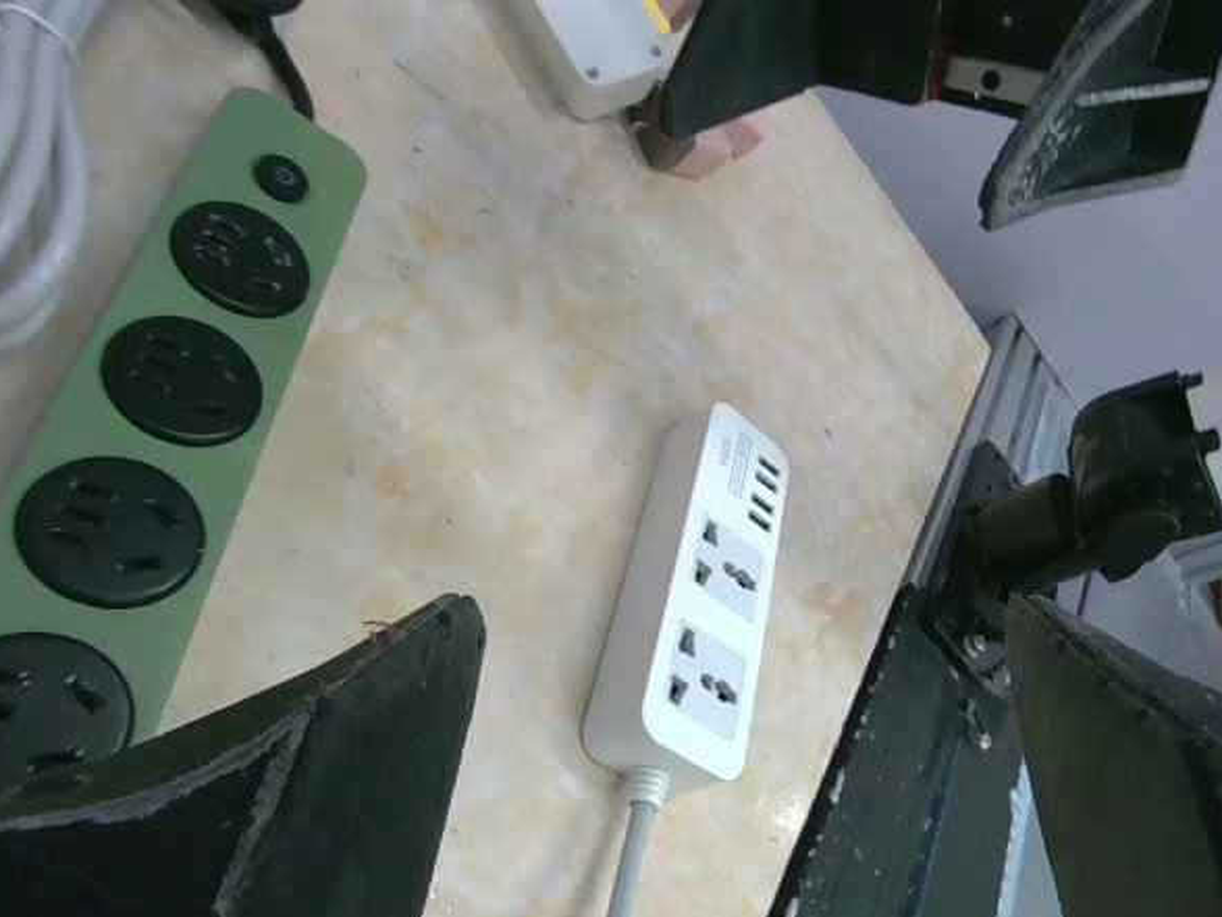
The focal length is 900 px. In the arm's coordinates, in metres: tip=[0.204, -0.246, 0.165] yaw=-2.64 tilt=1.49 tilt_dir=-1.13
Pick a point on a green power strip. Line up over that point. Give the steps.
Green power strip: at (30, 687)
Spot straight below the gripper: (371, 810)
Gap right in the picture: about -0.086 m
Gap up in the picture: about 0.001 m
Picture right, in the arm's axes = (cos(yaw), sin(yaw)) = (cos(-2.64), sin(-2.64)) = (-0.877, -0.481)
Picture up, in the arm's axes = (-sin(yaw), cos(yaw)) = (0.481, -0.877)
Move = gap right * picture right + gap up * picture up = -0.086 * (-0.877, -0.481) + 0.001 * (0.481, -0.877) = (0.076, 0.040) m
New position = tip + move = (0.204, -0.246) + (0.076, 0.040) = (0.280, -0.206) m
Distance to move = sqrt(0.076^2 + 0.040^2) = 0.086 m
Already lined up (within 0.02 m)? 0.086 >= 0.02, so no
